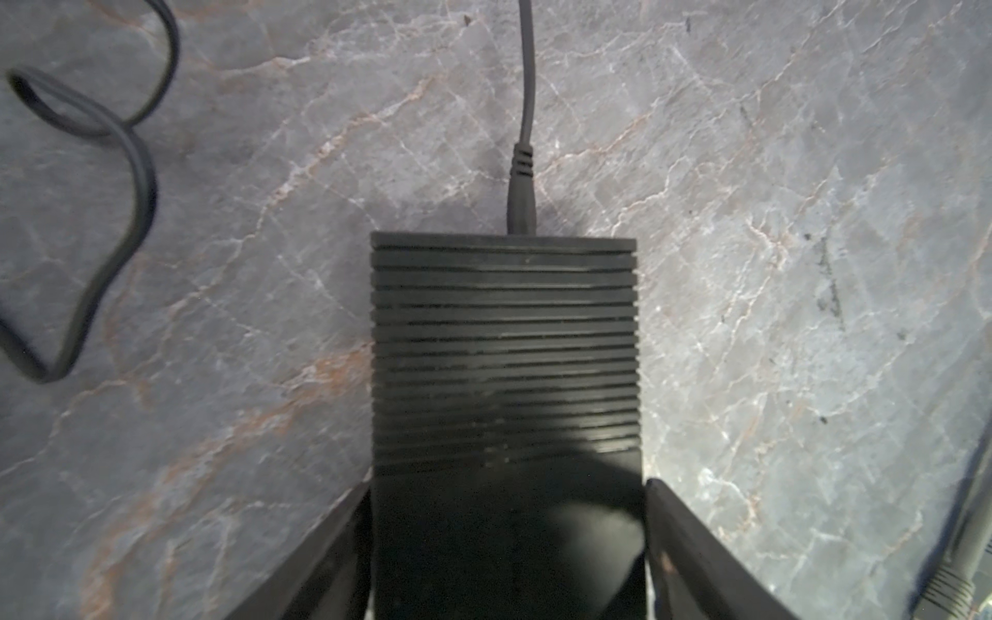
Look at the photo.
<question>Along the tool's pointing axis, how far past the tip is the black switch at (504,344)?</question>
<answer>approximately 7 mm</answer>
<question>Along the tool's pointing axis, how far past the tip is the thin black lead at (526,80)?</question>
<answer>approximately 73 mm</answer>
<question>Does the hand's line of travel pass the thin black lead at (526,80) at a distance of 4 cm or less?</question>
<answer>no</answer>
